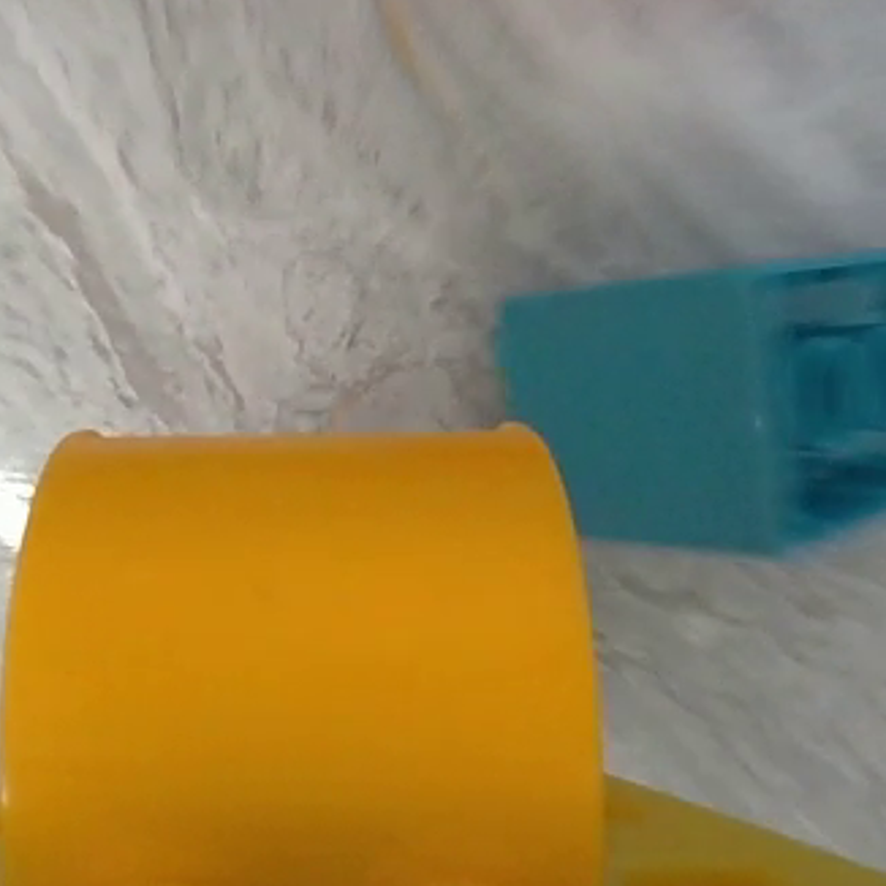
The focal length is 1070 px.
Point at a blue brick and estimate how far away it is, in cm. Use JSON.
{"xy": [756, 409], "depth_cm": 11.1}
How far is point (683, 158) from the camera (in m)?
0.145
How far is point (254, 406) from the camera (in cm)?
15.7
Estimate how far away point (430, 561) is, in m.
0.061
